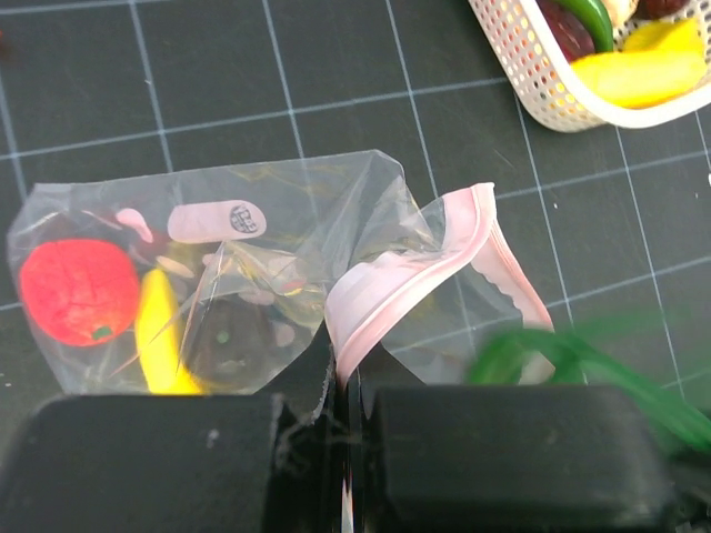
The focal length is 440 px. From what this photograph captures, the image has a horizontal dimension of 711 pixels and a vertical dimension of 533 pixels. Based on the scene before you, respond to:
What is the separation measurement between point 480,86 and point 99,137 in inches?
12.82

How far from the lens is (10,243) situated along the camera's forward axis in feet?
1.019

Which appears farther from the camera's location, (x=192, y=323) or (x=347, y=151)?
(x=347, y=151)

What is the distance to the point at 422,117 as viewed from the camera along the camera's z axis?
38.7 cm

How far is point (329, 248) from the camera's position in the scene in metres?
0.368

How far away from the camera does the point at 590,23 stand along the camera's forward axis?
1.220ft

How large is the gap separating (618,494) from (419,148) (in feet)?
1.236

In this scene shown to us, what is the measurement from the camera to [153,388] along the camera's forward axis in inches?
12.82

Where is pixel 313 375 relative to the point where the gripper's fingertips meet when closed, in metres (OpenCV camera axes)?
(-0.006, 0.004, -0.059)

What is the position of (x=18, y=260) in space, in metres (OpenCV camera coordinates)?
(-0.244, -0.006, 0.311)

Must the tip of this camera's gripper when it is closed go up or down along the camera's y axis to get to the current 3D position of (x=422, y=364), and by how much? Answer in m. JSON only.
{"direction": "down", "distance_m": 0.063}

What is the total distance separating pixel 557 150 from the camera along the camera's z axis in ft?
1.359

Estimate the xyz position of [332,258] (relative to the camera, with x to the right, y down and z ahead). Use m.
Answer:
(-0.020, -0.009, 0.367)

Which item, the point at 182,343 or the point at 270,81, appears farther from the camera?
the point at 270,81

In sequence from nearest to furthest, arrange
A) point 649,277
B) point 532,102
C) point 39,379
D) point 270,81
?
point 39,379
point 270,81
point 532,102
point 649,277

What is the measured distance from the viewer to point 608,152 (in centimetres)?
42.7

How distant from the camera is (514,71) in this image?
381mm

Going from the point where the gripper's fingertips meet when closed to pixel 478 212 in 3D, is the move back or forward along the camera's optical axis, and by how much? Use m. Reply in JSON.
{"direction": "back", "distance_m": 0.024}

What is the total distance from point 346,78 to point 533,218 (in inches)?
8.33

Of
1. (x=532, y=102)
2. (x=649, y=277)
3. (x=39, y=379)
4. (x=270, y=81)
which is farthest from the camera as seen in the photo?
(x=649, y=277)

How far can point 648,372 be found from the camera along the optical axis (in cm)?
42.1

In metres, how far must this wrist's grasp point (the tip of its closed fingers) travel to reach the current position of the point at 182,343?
0.228

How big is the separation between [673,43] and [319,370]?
453mm

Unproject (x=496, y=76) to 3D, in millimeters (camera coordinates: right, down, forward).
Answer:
(131, -181, 405)

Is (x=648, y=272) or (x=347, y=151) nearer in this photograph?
(x=347, y=151)

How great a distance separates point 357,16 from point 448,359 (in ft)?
1.018
